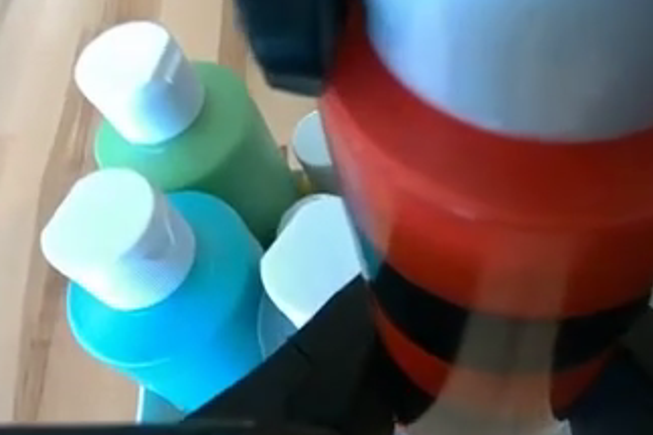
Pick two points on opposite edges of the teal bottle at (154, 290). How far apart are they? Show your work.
Physical size: about 4.8 cm
Edges: (109, 364), (212, 197)
Size in pixels = sqrt((212 - 109)^2 + (364 - 197)^2) = 196 px
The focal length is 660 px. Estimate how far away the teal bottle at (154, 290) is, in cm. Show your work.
Distance from the camera = focal length * physical size / size in pixels = 660 * 4.8 / 196 = 16.2 cm
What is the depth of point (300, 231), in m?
0.14
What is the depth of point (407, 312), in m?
0.06
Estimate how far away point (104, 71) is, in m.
0.17
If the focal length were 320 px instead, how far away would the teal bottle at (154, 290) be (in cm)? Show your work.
Distance from the camera = focal length * physical size / size in pixels = 320 * 4.8 / 196 = 7.8 cm
